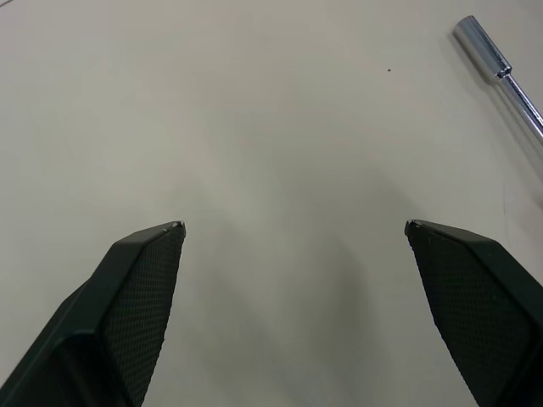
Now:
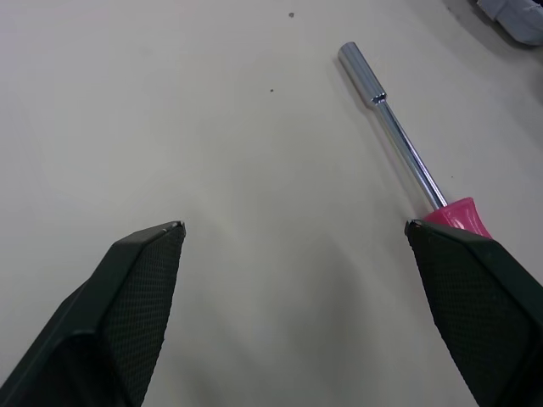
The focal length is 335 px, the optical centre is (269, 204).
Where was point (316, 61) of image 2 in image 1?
[430, 37]
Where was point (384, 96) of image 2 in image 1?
[509, 70]
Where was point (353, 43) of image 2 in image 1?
[472, 17]
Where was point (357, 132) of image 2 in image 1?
[479, 110]
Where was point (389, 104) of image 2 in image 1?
[512, 79]
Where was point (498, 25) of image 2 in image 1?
out of view
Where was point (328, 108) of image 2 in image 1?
[447, 85]
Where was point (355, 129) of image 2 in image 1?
[477, 106]
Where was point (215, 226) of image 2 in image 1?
[347, 205]
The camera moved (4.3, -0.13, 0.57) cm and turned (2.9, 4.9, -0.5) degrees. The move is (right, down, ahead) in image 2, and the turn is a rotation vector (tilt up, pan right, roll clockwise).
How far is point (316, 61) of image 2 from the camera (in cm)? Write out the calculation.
Same point in image 1: (430, 37)
Lens distortion: small
Without the rotation = (430, 37) rotated by (-2.9, -4.9, 0.5) degrees = (394, 64)
Shift in x = 394 - 316 = 78 px
Pixels from centre = 394 - 269 = 125 px
Depth = (focal length * move right - pixels from centre * move ahead) / shift = (335 * 4.3 - 125 * 0.57) / 78 = (1440.5 - 71.25) / 78 = 1369.25 / 78 = 17.6 cm
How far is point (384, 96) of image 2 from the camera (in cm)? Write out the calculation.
Same point in image 1: (509, 70)
Lens distortion: too large to triangulate
Depth by eye: about 15.9 cm
